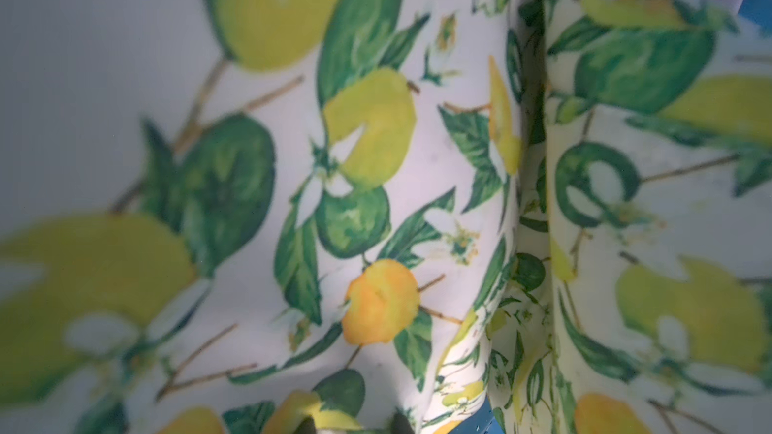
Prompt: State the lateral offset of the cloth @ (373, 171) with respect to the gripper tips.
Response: 0.4 centimeters right.

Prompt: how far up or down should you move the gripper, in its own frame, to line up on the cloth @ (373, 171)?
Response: 6.5 centimeters up.

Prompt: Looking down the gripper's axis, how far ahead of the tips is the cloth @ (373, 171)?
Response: 0.6 centimeters.

